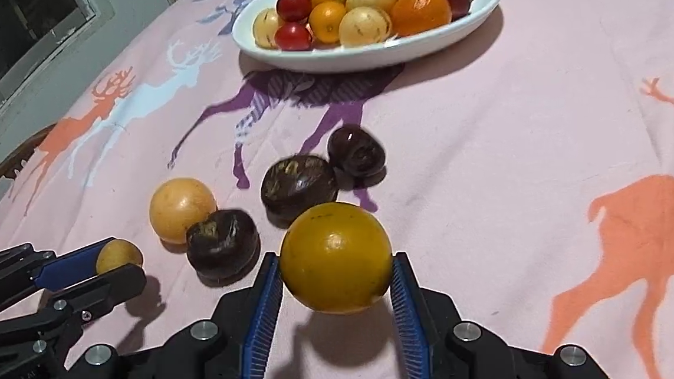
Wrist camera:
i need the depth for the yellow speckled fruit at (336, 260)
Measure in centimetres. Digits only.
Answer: 11.0
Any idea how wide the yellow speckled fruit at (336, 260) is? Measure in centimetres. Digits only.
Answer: 3.7
